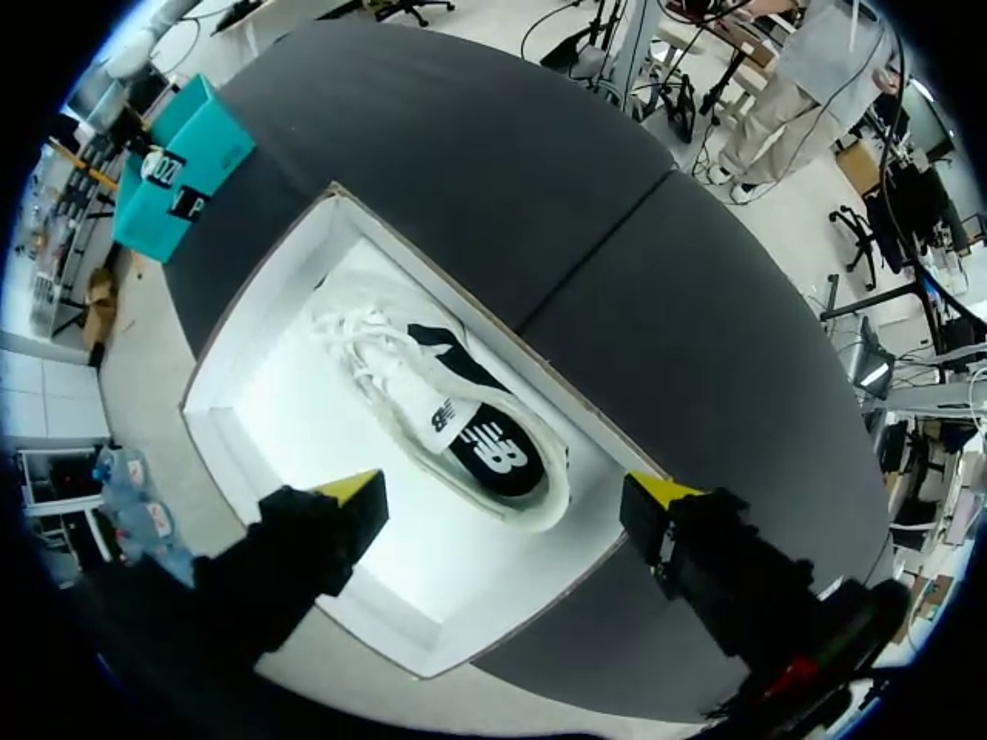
Query: For reaching the shoe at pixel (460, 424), does the white shoebox go up or down in the picture?
Result: up
Query: is a 100 millimeters opening between the fingers wide enough for the shoe? (Y/N)
Result: Y
